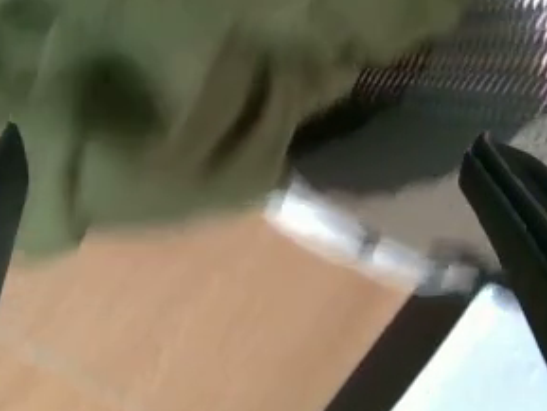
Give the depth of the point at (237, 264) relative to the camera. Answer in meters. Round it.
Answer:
0.75 m or so.
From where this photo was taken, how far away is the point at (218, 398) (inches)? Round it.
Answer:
About 32 in.
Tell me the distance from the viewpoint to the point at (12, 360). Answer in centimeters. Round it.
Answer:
65 cm from the camera.
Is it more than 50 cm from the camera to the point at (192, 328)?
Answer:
yep
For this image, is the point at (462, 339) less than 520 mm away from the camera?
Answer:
nope
